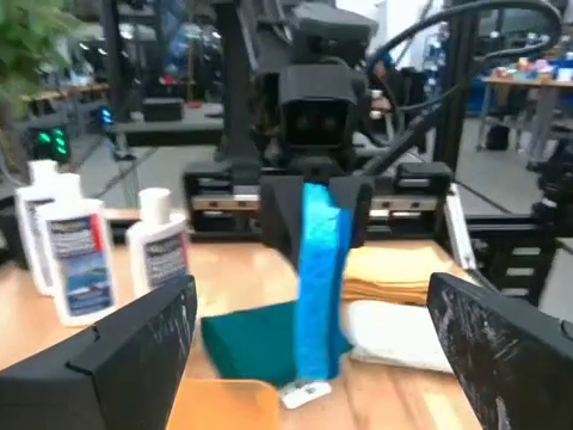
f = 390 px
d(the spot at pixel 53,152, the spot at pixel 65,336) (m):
4.716
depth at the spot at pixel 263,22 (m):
0.417
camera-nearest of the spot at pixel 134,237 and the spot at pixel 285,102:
spot at pixel 285,102
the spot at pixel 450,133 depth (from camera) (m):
0.637
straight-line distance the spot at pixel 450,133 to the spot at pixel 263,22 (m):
0.373
